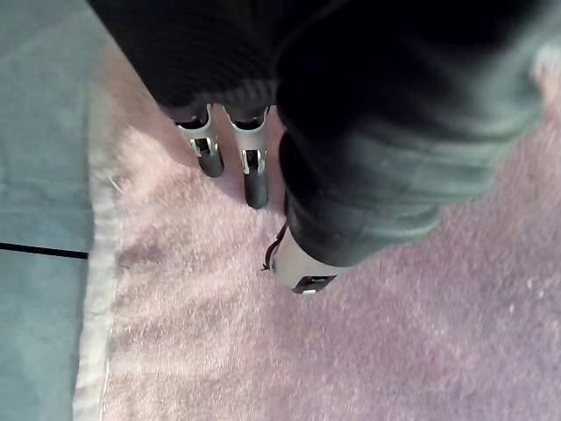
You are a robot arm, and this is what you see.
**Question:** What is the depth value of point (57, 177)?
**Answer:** Around 19.4 cm.

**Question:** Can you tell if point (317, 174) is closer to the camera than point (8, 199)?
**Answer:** Yes.

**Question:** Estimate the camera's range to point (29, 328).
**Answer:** Around 20.7 cm.

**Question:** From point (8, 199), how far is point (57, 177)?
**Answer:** Around 4.7 cm.

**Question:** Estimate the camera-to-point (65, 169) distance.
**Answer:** Around 19.3 cm.

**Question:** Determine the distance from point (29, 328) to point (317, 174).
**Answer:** Around 27.1 cm.

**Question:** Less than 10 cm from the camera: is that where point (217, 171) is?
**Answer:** No.

